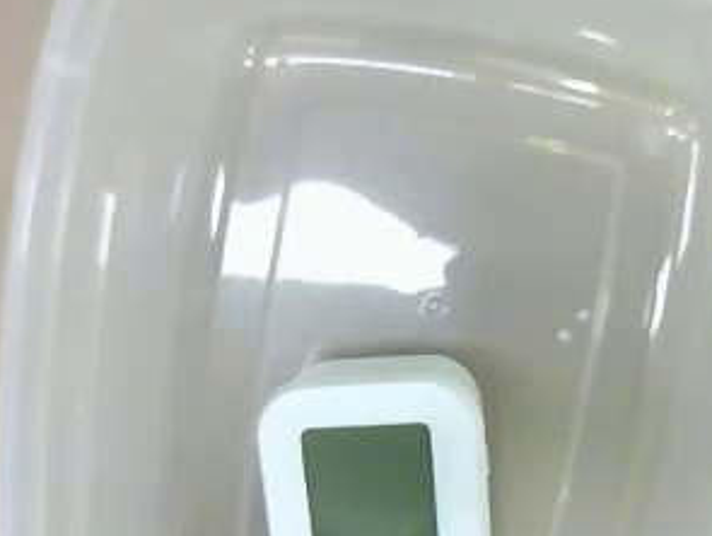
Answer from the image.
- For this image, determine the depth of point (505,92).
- The depth is 29.1 cm.
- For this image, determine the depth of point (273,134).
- The depth is 30.2 cm.
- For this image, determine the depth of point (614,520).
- The depth is 29.9 cm.
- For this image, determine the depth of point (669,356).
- The depth is 29.0 cm.
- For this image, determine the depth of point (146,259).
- The depth is 27.1 cm.
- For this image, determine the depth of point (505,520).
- The depth is 30.4 cm.
